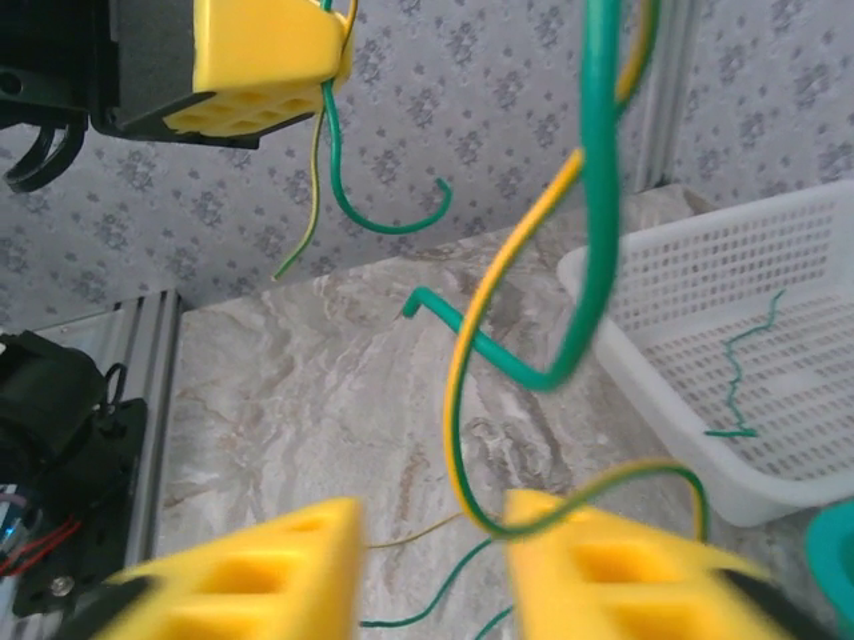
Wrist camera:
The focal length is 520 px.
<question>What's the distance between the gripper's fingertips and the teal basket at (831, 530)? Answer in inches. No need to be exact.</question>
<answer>approximately 10in</answer>
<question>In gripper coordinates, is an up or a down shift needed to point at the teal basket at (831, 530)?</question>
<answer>down</answer>
